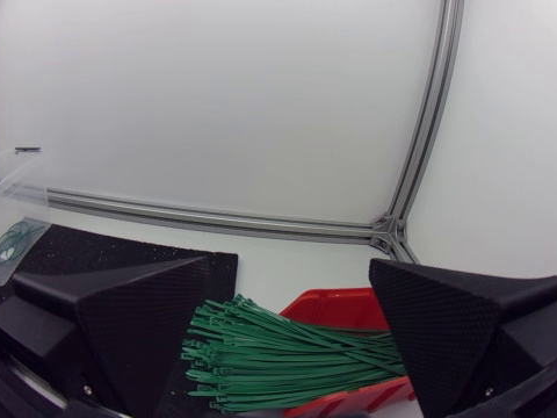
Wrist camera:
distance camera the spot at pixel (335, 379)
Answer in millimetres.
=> 266 mm from the camera.
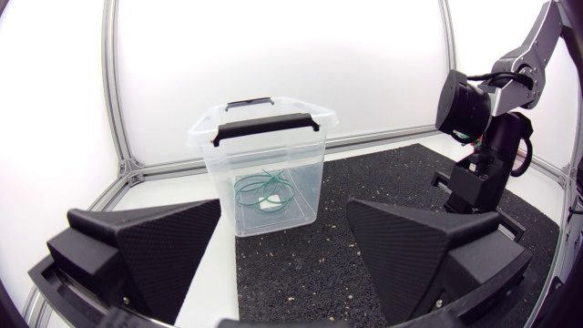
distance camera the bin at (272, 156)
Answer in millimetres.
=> 255 mm from the camera.
